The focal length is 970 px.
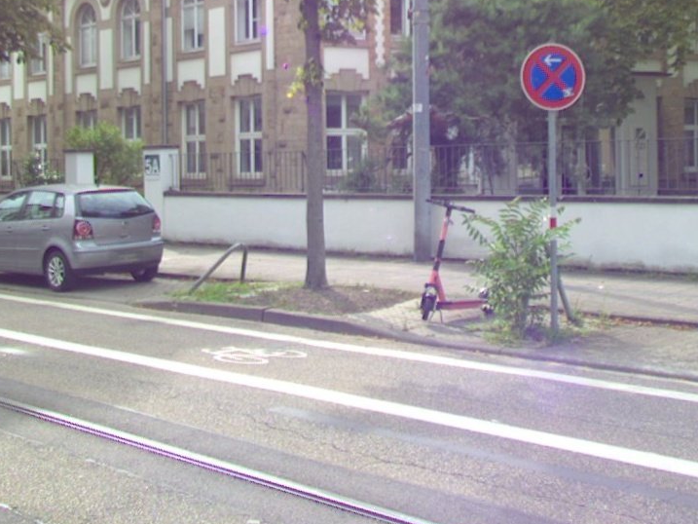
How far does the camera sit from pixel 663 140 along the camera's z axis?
97.4 feet

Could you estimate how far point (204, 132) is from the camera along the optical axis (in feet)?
91.2

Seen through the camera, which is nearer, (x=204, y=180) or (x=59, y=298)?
(x=59, y=298)

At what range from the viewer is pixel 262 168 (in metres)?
26.3

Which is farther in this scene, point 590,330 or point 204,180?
point 204,180

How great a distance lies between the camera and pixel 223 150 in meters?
27.4

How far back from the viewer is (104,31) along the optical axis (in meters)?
30.9

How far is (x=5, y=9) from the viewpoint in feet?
64.9

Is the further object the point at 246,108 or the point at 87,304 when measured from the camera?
the point at 246,108

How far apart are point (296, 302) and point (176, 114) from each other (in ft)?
62.6

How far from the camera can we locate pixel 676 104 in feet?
97.4

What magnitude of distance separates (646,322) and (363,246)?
695 centimetres

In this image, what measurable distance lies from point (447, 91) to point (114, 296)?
29.3ft

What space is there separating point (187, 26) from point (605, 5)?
13072mm

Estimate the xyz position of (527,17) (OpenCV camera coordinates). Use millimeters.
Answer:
(3735, -4974, 19994)

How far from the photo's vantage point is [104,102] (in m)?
31.1

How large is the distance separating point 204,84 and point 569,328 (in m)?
20.5

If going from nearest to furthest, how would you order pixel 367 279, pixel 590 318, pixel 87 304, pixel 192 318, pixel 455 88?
pixel 590 318
pixel 192 318
pixel 87 304
pixel 367 279
pixel 455 88

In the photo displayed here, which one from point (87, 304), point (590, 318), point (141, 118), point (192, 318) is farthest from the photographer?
point (141, 118)

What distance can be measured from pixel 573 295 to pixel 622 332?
2085 mm

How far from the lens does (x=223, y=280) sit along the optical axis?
13.9 meters

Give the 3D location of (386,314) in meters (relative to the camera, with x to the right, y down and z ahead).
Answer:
(0.40, 0.53, 10.50)

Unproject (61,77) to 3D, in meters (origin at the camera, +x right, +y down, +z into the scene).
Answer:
(-9.80, -6.08, 32.56)
